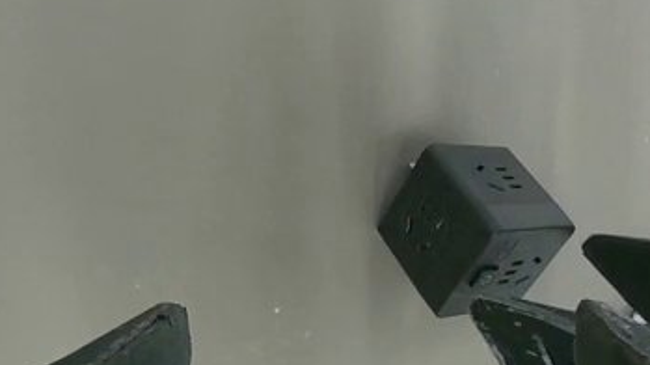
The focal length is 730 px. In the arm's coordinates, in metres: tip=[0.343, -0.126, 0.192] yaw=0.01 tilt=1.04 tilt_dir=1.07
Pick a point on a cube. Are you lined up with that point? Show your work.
Cube: pixel (470, 226)
Going straight down, the gripper lands at: (99, 270)
Gap right in the image ≈ 0.137 m
Gap up in the image ≈ 0.017 m
Image right, in the arm's axes = (cos(yaw), sin(yaw)) = (cos(0.01), sin(0.01)) = (1.000, 0.010)
Image up, in the arm's axes = (-sin(yaw), cos(yaw)) = (-0.010, 1.000)
Move = gap right × image right + gap up × image up = 0.137 × (1.000, 0.010) + 0.017 × (-0.010, 1.000) = (0.137, 0.018) m
Goal = tip + move = (0.343, -0.126) + (0.137, 0.018) = (0.480, -0.108) m
Length of the move = √(0.137² + 0.018²) = 0.138 m
Lined up (within 0.02 m)? 0.138 ≥ 0.02, so no
